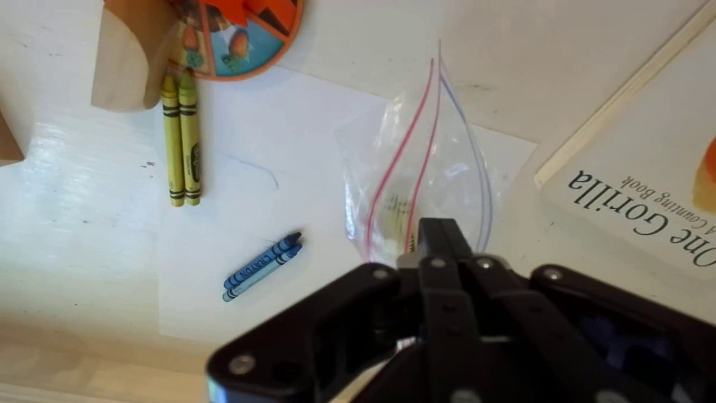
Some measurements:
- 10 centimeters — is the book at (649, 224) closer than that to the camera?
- no
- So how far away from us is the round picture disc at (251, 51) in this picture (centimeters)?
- It's 20.5 centimeters away.
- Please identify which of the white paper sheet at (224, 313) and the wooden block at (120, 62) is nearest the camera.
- That would be the wooden block.
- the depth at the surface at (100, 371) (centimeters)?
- The surface at (100, 371) sits about 39.4 centimeters away.
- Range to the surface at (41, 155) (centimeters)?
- Its depth is about 25.5 centimeters.
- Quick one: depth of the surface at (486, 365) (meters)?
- Somewhere near 0.078 meters.
